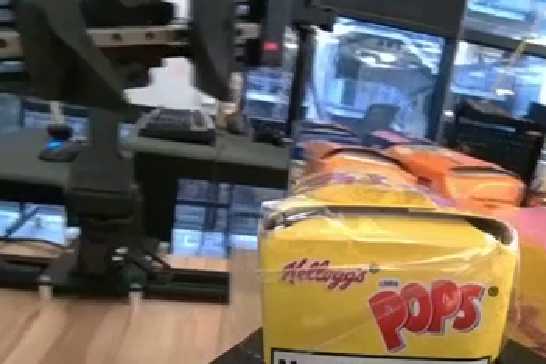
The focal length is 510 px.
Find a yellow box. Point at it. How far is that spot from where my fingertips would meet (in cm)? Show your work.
Where the fingertips would meet: pixel (378, 339), depth ≈ 10.9 cm
Yellow box: pixel (389, 268), depth ≈ 7.9 cm
Forward = object depth - fingertip depth = 7.9 - 10.9 = -3.0 cm
Right of the fingertips ≈ -0.1 cm
Down from the fingertips ≈ -1.6 cm
Straight-line distance = √(forward² + right² + down²) = √((-3.0)² + (-0.1)² + (-1.6)²) = 3.4 cm
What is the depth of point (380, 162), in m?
0.225
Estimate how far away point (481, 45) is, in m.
3.654
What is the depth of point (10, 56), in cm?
27.9
